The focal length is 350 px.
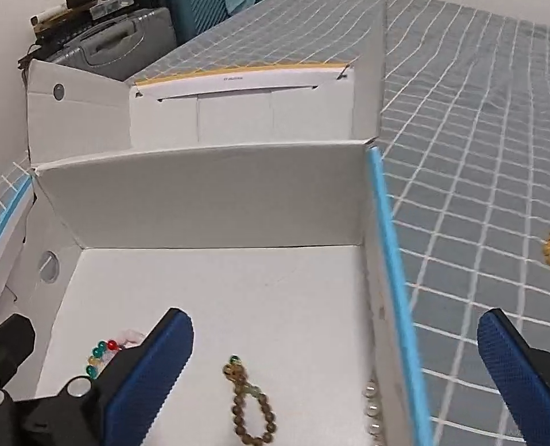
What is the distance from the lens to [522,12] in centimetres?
75.3

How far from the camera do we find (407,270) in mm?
305

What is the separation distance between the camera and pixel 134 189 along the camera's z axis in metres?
0.306

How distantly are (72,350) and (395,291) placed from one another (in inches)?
12.08

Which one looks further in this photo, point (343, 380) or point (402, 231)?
point (402, 231)

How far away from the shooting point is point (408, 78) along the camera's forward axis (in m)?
0.622

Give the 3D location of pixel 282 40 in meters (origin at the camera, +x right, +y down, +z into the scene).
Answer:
(0.003, -0.469, 0.830)

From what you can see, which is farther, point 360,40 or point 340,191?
point 360,40

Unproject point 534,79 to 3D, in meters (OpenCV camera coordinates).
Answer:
(0.576, -0.334, 0.595)

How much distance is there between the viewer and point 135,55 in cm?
85.6

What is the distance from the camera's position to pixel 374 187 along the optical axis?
22.6 centimetres

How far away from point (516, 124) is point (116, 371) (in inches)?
24.75

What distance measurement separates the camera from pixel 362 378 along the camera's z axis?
9.73 inches

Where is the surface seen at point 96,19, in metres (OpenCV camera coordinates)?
(-0.545, -0.567, 0.801)

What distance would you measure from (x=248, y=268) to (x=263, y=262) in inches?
0.62

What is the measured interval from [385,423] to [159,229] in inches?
10.51

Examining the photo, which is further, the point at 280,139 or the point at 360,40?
the point at 360,40

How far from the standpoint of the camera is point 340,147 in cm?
25.7

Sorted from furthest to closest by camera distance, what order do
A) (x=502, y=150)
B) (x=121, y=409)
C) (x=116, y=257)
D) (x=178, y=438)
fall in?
(x=502, y=150), (x=116, y=257), (x=178, y=438), (x=121, y=409)

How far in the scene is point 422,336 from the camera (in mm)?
259

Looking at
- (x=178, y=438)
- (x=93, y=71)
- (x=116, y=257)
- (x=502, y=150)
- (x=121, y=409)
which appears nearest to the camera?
(x=121, y=409)

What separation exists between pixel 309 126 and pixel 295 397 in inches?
13.75

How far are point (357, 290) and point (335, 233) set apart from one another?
0.188 ft
